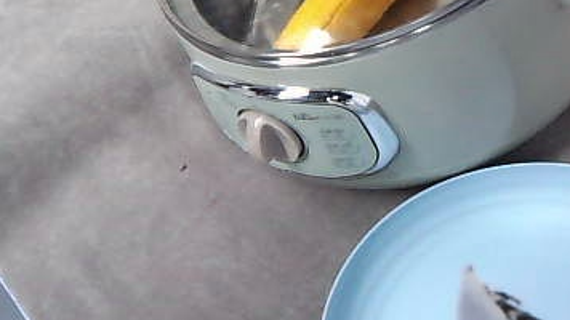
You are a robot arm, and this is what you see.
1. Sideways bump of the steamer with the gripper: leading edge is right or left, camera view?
Right
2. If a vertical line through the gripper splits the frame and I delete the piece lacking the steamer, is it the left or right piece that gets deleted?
Left
